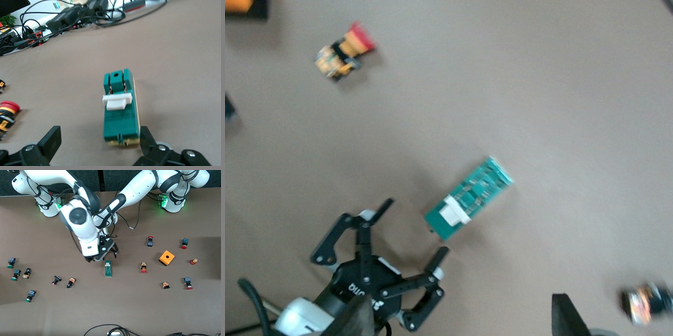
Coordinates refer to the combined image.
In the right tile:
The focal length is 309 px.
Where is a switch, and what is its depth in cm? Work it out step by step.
Location: (468, 198)
Opposite edges: (431, 231), (502, 167)
Size in the image = sqrt((502 - 431)^2 + (231 - 167)^2) = 96 px
True size ≈ 12.6 cm
Distance from the camera = focal length * true size / size in the image = 309 * 12.6 / 96 = 40.6 cm
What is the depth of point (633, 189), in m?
0.418
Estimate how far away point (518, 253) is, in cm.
42.7
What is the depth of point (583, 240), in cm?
42.3
